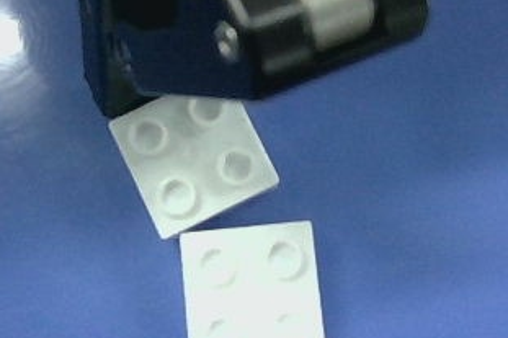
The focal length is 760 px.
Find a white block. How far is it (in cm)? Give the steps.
Pixel: (250, 276)
Edge pixels: (185, 302), (317, 289)
Size in the image = sqrt((317 - 185)**2 + (302 - 289)**2) = 133 px
Actual size ~ 3.1 cm
Distance = focal length * actual size / size in the image = 760 * 3.1 / 133 = 17.7 cm
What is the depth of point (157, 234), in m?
0.199
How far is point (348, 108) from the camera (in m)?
0.205
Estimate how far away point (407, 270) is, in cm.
19.7
